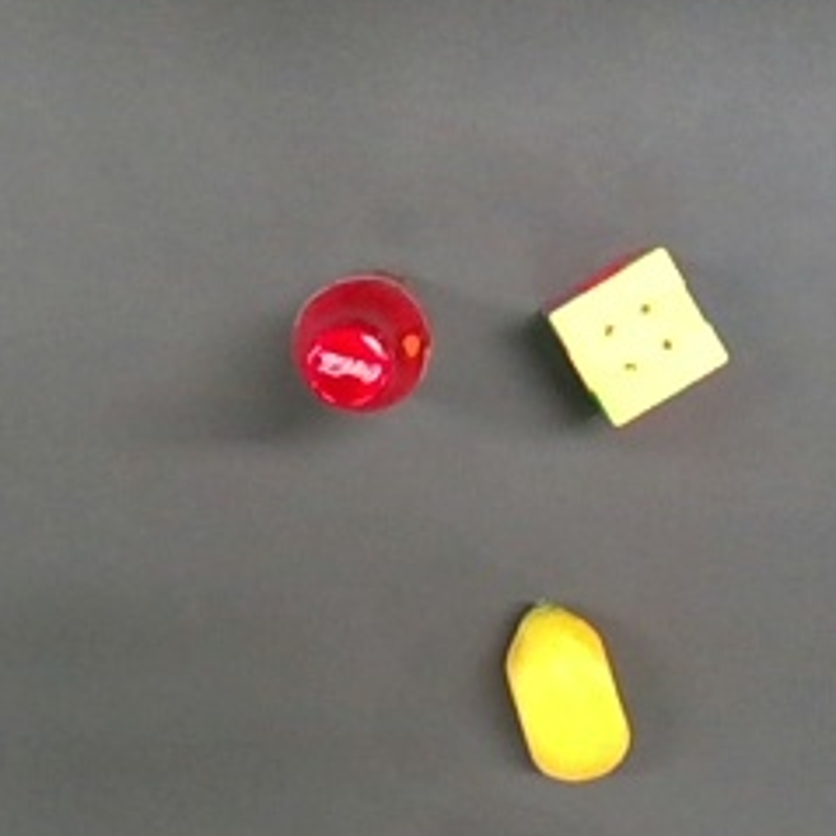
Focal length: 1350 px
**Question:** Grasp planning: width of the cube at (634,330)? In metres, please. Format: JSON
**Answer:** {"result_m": 0.057}

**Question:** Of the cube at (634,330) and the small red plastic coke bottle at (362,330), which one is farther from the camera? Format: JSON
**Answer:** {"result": "cube"}

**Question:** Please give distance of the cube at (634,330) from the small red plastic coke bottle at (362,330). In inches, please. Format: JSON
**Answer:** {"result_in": 6.2}

